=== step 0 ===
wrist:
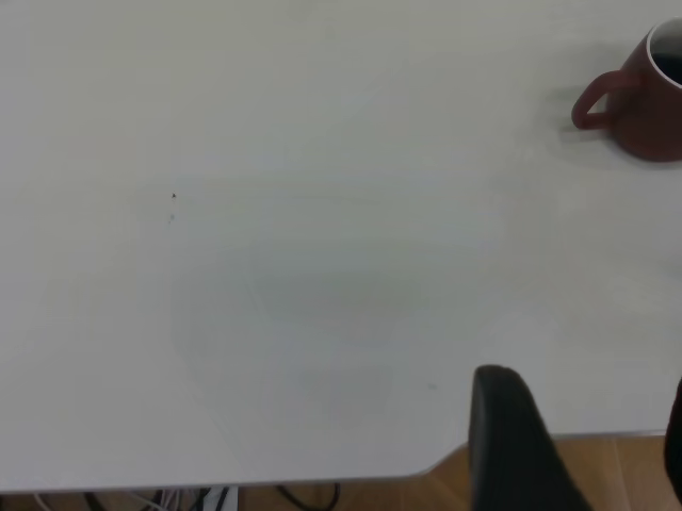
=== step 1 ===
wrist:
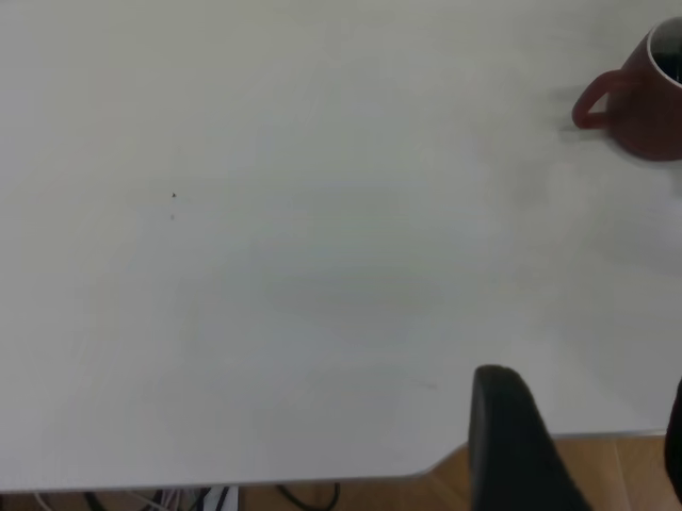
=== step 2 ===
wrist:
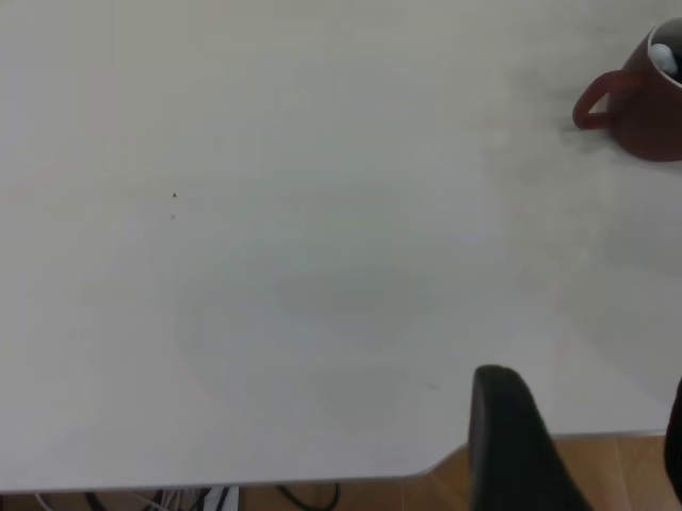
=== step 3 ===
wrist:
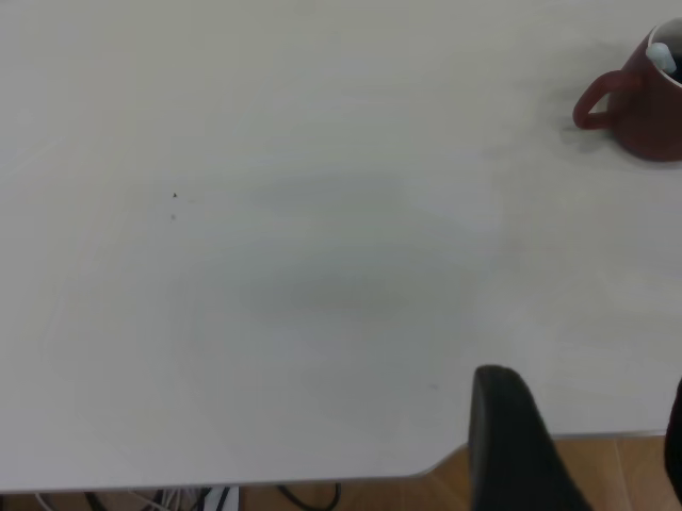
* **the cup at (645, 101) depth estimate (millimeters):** 496
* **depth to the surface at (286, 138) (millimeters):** 563
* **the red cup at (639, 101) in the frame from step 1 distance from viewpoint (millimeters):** 501
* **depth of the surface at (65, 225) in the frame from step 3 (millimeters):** 530
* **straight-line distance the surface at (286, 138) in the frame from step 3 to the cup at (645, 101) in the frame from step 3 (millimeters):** 285
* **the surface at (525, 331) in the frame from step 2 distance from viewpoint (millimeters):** 486
